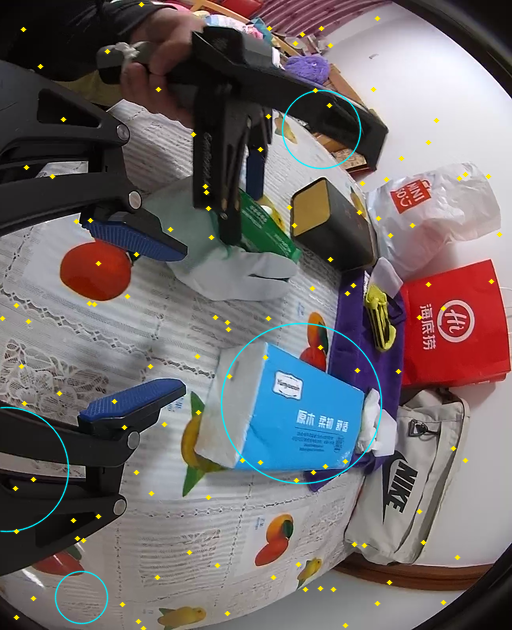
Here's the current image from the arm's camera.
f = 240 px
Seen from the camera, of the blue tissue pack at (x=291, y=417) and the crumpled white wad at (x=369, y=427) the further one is the crumpled white wad.
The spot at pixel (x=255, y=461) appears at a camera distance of 136 mm.
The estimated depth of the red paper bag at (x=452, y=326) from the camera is 337 mm.
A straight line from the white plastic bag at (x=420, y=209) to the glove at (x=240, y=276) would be 439 mm long.
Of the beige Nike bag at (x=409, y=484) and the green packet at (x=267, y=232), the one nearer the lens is the green packet.
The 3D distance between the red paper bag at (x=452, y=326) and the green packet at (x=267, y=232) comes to 412 mm.
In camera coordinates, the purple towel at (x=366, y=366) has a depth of 350 mm.
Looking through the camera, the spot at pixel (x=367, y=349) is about 358 mm away.
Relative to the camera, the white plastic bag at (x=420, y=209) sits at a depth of 358 mm.
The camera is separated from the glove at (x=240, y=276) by 205 mm.
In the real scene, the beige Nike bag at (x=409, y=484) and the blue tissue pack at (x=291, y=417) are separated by 339 mm, point to point.
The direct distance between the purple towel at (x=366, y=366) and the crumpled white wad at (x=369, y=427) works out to 121 mm.
